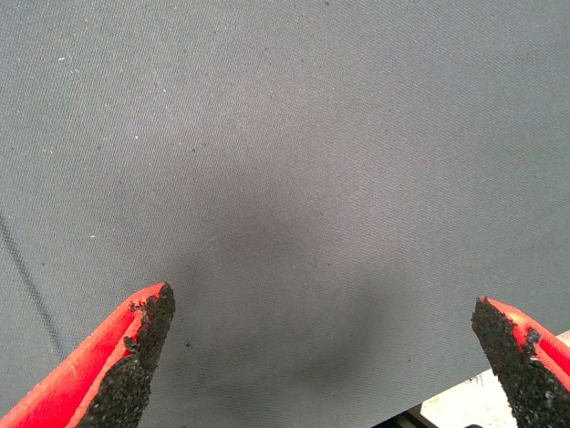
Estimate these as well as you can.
[INFO] lens-to-spot at pixel (503, 325) distance: 85 mm
[INFO] the spot at pixel (99, 26) observed depth: 130 mm
[INFO] the spot at pixel (110, 256) camera range: 138 mm
[INFO] the spot at pixel (516, 99) vs the spot at pixel (252, 170) nearer: the spot at pixel (252, 170)
[INFO] distance from camera to the spot at pixel (271, 379): 160 mm
[INFO] distance from camera to the spot at pixel (205, 407): 154 mm
